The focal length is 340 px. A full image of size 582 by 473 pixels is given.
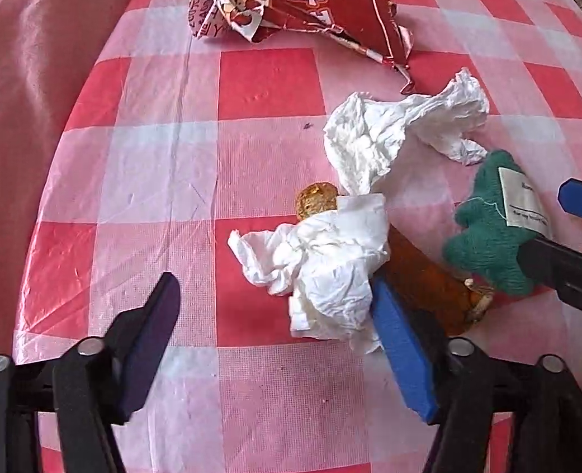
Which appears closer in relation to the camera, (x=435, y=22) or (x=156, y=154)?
(x=156, y=154)

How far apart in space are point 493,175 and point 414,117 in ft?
0.151

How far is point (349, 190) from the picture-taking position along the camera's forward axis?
0.487ft

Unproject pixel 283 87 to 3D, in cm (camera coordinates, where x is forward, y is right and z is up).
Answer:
(17.4, -0.4, 8.0)

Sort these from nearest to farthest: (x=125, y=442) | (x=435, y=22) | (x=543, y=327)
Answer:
(x=125, y=442), (x=543, y=327), (x=435, y=22)

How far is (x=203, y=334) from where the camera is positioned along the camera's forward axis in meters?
0.130

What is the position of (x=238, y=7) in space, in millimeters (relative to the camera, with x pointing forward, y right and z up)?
(144, -26, 114)

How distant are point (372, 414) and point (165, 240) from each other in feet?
0.369

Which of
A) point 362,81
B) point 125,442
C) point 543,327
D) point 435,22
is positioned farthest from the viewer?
point 435,22

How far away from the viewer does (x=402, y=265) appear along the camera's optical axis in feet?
0.417

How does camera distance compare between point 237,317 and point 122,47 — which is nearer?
point 237,317

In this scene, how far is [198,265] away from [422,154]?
0.120 m

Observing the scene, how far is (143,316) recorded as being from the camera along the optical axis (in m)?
0.086

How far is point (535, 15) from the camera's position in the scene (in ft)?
0.724

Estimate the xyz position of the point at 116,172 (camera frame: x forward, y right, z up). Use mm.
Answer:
(151, -85, 29)

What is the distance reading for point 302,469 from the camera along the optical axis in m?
0.113

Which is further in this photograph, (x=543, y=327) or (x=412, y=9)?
(x=412, y=9)

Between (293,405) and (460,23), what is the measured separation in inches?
10.71

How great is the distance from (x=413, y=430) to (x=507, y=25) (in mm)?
301

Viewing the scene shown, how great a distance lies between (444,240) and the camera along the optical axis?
148mm

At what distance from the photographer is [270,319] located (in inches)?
5.27

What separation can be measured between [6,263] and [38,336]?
41mm

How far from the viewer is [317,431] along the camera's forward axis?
0.119 m
